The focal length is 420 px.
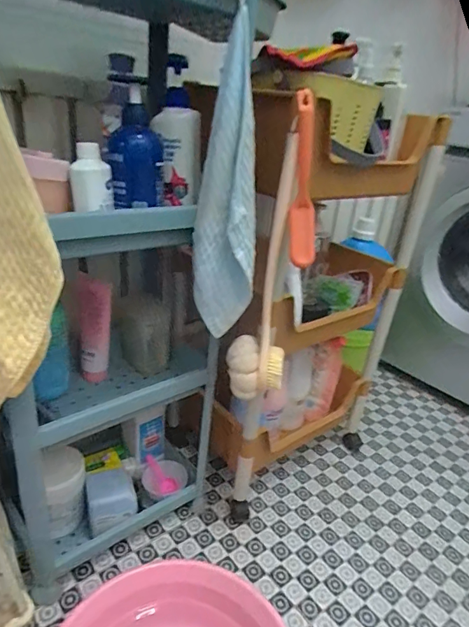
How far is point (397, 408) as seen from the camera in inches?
54.19

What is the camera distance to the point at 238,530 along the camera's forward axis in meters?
0.888

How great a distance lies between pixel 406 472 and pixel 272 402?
17.75 inches

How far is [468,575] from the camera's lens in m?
0.853

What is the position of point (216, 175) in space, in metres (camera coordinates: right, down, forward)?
(-0.024, -0.187, 0.586)

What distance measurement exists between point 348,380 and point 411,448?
0.312m

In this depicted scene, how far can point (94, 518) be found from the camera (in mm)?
795

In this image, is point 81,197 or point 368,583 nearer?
point 81,197

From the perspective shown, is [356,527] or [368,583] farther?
[356,527]

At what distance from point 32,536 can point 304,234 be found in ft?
2.461

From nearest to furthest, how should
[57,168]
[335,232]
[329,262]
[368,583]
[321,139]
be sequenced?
[57,168]
[321,139]
[368,583]
[329,262]
[335,232]

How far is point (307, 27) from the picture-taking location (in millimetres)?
1192

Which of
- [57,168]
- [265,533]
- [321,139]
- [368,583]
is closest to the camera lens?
[57,168]

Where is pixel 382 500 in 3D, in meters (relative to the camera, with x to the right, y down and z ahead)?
(0.361, 0.455, 1.014)

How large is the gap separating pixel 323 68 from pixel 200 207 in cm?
31.4

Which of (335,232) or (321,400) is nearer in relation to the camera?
(321,400)

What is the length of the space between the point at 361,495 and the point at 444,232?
81.6 centimetres

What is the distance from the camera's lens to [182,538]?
0.861 m

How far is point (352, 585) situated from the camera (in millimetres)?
806

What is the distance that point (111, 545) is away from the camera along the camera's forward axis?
0.800m

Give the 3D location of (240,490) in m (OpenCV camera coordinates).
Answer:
(0.014, 0.377, 0.889)

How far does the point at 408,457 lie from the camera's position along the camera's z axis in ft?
3.796

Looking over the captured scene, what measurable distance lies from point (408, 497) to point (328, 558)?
29.8cm
